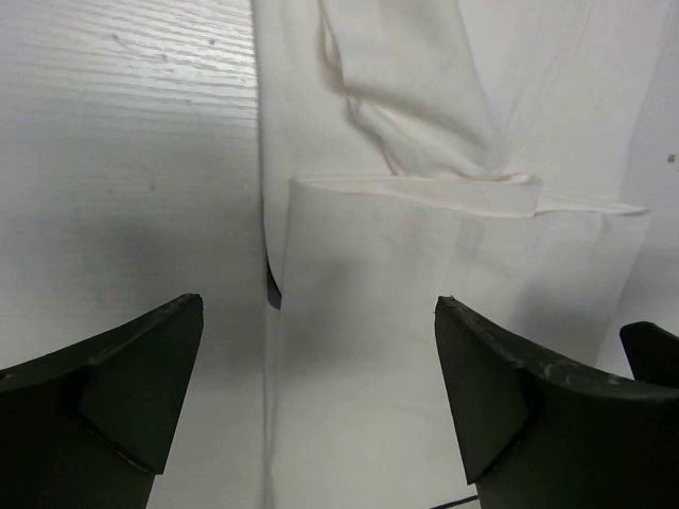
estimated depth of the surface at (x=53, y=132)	171 mm.
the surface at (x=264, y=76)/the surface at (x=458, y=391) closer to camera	The surface at (x=458, y=391).
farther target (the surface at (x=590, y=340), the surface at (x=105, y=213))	The surface at (x=590, y=340).
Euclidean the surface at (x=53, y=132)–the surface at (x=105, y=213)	38 mm.
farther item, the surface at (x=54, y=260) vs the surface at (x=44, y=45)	The surface at (x=54, y=260).
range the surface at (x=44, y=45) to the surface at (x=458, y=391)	197 mm.
